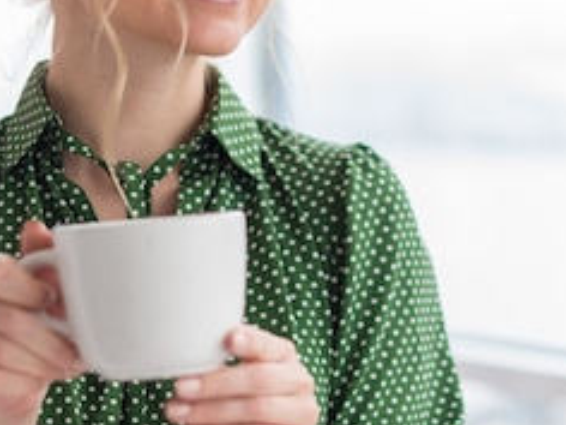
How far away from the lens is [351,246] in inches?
44.2

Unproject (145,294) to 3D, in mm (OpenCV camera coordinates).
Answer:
(-69, 41, 840)

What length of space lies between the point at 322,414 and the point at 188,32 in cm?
27

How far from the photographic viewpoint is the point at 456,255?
2104mm

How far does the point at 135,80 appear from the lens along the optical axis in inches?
44.1

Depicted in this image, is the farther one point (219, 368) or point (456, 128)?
point (456, 128)

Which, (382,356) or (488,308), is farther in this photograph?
(488,308)

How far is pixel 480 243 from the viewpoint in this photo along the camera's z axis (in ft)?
6.76

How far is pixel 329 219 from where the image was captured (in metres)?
1.15

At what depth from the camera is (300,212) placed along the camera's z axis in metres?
1.16

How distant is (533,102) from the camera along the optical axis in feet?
6.37

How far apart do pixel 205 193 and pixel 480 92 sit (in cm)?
95

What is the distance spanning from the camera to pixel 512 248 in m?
2.01

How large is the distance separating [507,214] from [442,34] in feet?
0.82

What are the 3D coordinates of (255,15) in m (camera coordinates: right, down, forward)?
(-0.02, -0.13, 1.10)

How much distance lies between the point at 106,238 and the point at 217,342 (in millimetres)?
86

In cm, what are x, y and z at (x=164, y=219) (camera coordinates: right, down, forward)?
(-6, 0, 84)

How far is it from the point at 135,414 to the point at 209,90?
233mm

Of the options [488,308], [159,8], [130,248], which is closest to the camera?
[130,248]

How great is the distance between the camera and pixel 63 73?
3.80 ft

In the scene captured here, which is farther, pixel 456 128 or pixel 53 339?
pixel 456 128

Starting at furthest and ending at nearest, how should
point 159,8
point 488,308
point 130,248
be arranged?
point 488,308 > point 159,8 > point 130,248

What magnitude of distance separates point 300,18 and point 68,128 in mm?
1221
